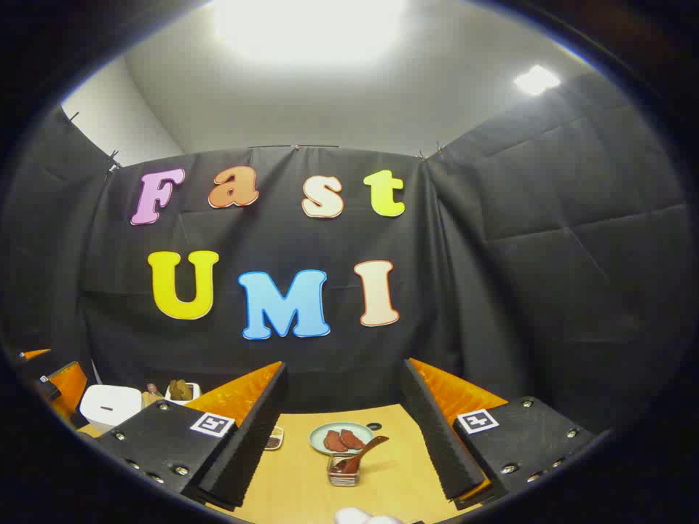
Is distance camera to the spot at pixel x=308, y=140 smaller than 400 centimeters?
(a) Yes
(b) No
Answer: (a)
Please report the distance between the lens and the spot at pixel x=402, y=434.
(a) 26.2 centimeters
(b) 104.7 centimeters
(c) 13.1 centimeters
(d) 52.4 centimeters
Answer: (d)
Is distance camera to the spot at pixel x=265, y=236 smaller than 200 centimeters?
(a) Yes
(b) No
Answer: (a)
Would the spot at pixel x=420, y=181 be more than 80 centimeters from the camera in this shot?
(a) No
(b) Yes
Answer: (b)
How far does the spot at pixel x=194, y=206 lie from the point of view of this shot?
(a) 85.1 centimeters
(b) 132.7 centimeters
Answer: (a)
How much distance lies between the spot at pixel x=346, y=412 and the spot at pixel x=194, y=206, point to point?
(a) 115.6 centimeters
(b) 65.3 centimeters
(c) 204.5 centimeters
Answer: (a)
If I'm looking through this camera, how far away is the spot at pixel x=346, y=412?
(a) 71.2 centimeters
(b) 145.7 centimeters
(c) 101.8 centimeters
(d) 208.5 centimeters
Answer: (a)
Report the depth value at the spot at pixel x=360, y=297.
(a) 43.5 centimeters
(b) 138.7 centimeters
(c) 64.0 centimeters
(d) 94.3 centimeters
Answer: (d)
